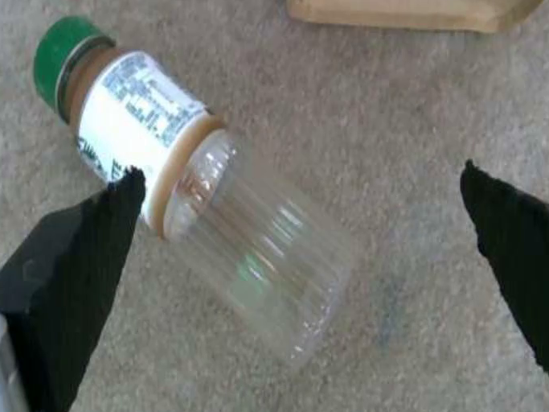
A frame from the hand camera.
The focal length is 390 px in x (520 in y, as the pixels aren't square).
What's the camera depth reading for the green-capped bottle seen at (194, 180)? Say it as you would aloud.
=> seven inches
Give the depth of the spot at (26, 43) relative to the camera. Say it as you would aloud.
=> nine inches
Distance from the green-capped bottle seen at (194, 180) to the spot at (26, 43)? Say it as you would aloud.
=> six inches
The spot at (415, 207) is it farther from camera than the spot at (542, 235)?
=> yep
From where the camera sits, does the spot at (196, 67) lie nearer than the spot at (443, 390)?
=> nope
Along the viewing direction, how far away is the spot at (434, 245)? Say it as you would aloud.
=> eight inches
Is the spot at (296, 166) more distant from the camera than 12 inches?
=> nope
